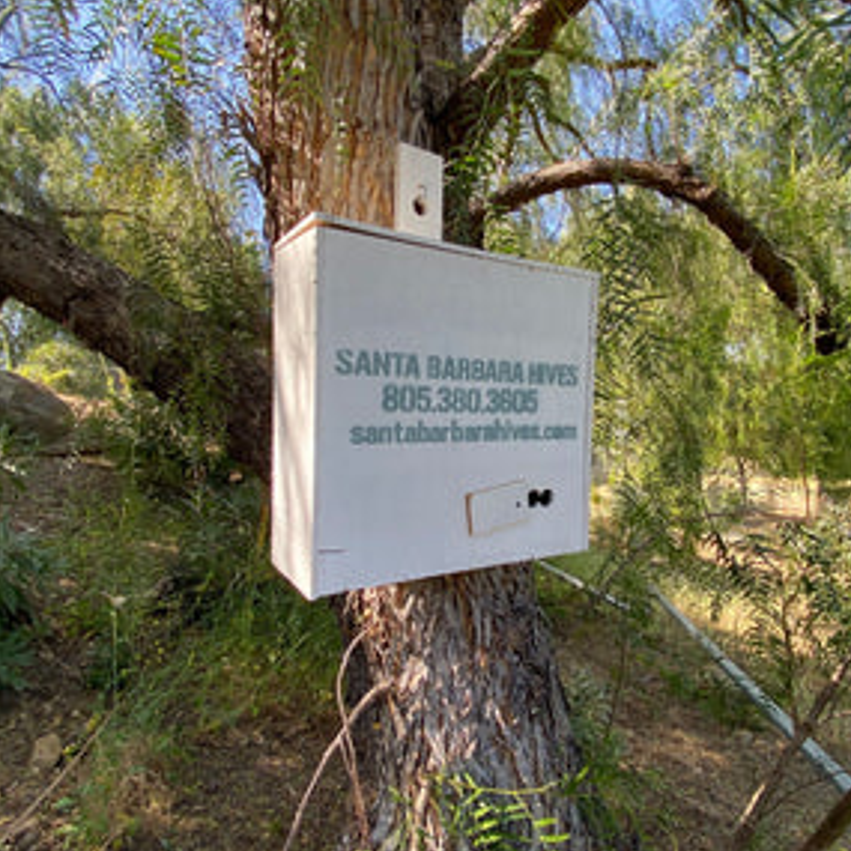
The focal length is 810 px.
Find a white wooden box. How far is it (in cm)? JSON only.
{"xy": [425, 407], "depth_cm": 104.1}
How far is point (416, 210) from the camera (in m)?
1.152
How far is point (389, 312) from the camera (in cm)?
100.5
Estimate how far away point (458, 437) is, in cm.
108.0
